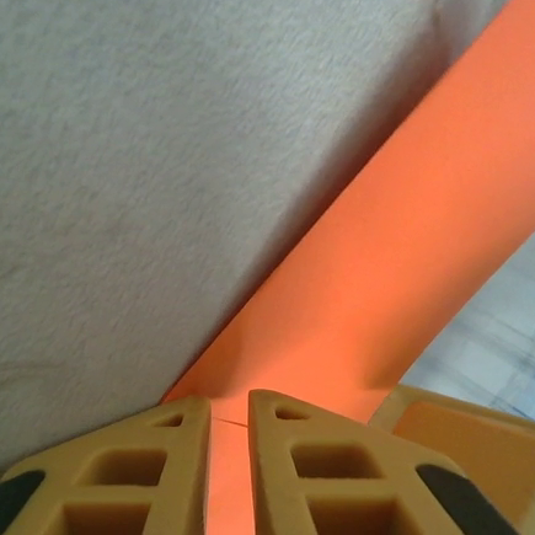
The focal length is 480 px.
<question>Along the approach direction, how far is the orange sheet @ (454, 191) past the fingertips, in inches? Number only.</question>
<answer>1.8</answer>
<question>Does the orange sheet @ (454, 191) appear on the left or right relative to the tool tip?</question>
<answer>right</answer>
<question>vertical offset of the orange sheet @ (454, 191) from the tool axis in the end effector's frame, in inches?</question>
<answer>up: 1.1</answer>
